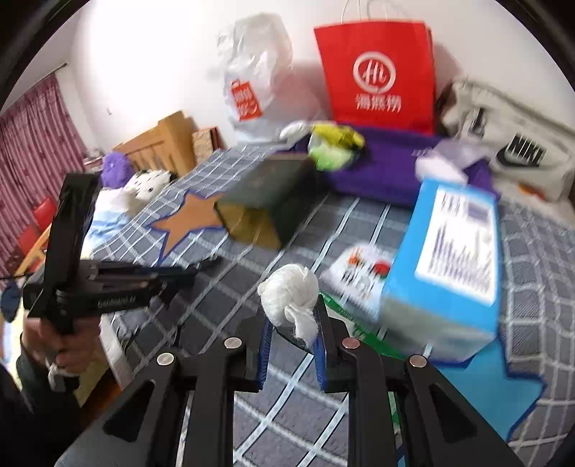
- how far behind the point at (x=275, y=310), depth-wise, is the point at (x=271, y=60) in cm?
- 22.1 centimetres
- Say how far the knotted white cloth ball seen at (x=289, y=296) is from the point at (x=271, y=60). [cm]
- 45.2 centimetres
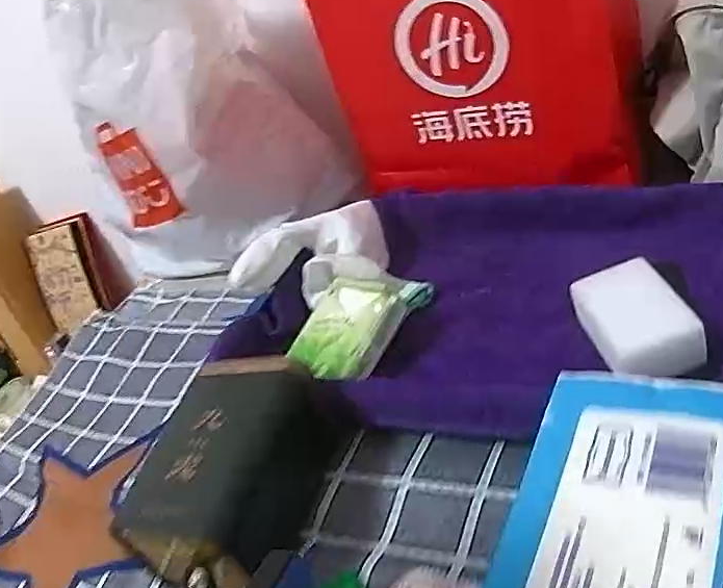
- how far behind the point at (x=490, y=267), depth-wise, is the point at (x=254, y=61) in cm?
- 8.5 centimetres
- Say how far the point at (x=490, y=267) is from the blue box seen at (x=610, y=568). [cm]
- 29.1 centimetres
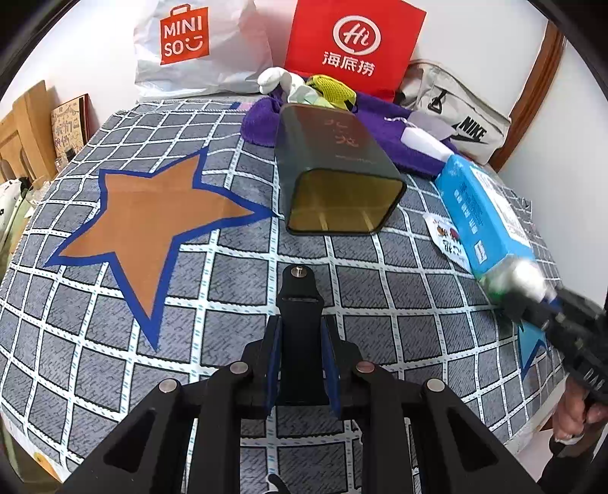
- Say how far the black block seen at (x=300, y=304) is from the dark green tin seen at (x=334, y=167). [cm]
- 8.2 centimetres
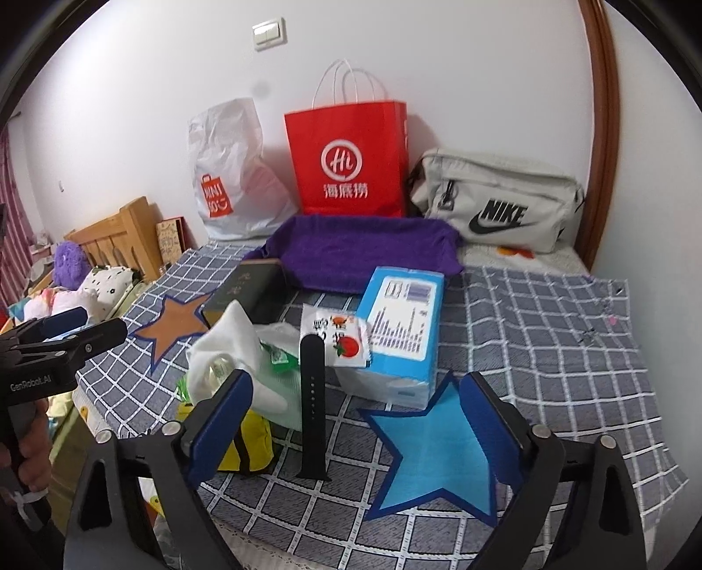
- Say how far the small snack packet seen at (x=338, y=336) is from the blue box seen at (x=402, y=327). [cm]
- 6.4 centimetres
